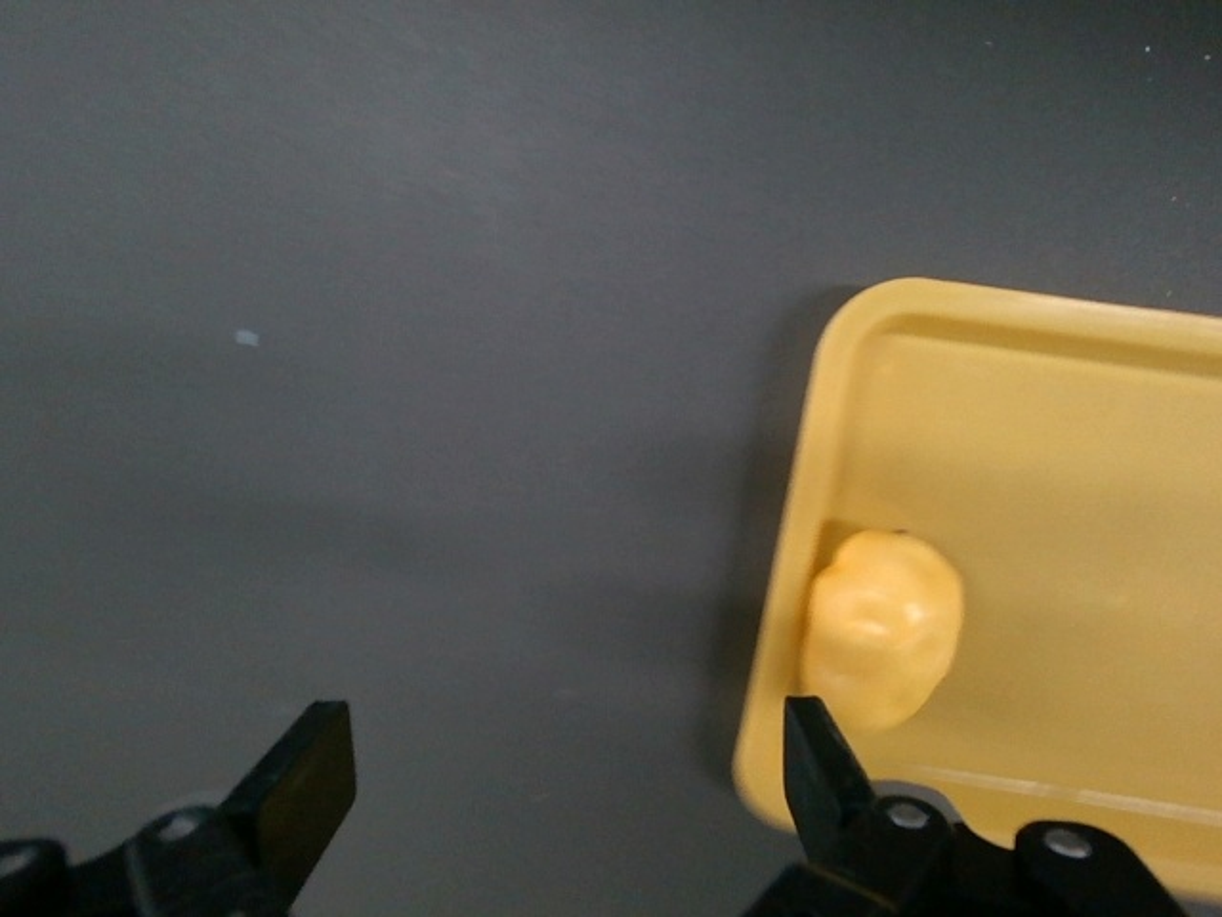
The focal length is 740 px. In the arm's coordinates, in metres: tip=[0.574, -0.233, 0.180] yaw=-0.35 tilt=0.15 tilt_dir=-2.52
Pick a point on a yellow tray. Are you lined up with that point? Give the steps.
Yellow tray: at (1037, 434)
Spot straight below the gripper: (628, 514)
Error right in the picture ≈ 0.181 m
Error up in the picture ≈ 0.038 m
Picture right, in the arm's axes = (cos(yaw), sin(yaw)) = (cos(-0.35), sin(-0.35)) = (0.939, -0.343)
Picture up, in the arm's axes = (-sin(yaw), cos(yaw)) = (0.343, 0.939)
Move = error right × picture right + error up × picture up = 0.181 × (0.939, -0.343) + 0.038 × (0.343, 0.939) = (0.183, -0.026) m
Target = tip + move = (0.574, -0.233) + (0.183, -0.026) = (0.757, -0.259) m
Distance to move = √(0.183² + (-0.026)²) = 0.185 m
Lined up (within 0.02 m)? 0.185 ≥ 0.02, so no
